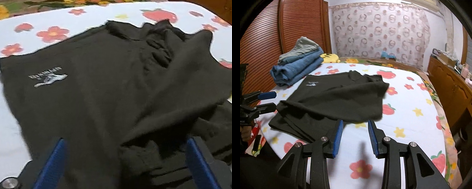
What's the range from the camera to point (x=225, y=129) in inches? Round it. 7
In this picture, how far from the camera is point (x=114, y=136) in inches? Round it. 7
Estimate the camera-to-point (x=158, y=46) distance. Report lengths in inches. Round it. 12
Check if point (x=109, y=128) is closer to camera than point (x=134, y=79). Yes
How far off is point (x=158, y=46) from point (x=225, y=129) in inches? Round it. 6
